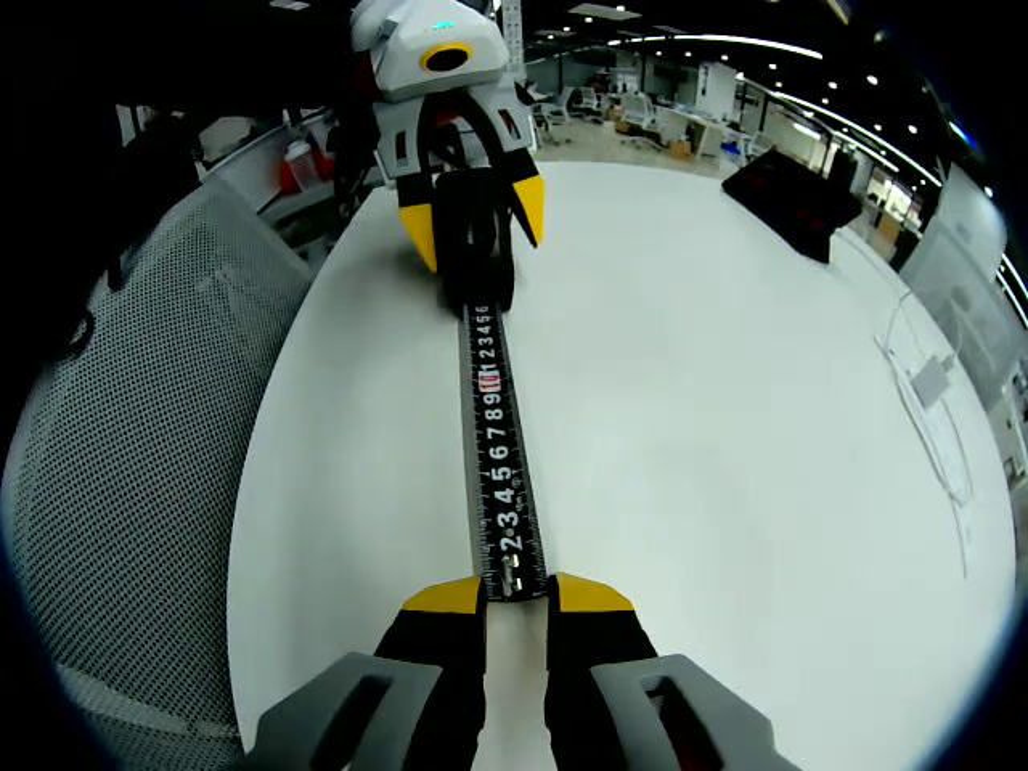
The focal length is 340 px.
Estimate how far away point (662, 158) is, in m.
2.499
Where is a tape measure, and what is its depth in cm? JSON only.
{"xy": [511, 561], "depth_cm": 11.8}
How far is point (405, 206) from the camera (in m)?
0.182
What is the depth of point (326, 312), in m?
0.230
